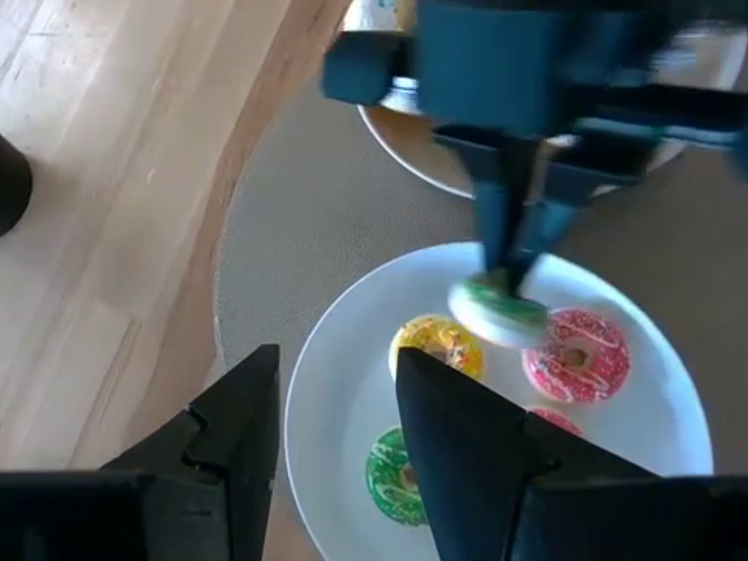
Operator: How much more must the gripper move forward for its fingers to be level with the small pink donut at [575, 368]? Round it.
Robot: 12 cm.
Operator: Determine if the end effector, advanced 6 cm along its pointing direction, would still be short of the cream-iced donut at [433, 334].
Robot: Yes.
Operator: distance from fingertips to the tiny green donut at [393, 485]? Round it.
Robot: 17 cm.
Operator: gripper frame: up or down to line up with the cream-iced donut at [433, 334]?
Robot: Down.
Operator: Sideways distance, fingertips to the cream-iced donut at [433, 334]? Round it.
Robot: Right 6 cm.
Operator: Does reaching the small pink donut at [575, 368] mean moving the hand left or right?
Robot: Right.
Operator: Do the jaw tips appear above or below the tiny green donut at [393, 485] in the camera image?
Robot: Above.
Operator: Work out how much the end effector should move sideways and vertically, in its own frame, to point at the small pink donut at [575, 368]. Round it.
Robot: Right 12 cm, down 7 cm.
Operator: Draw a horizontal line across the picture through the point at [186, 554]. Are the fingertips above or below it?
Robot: Above.
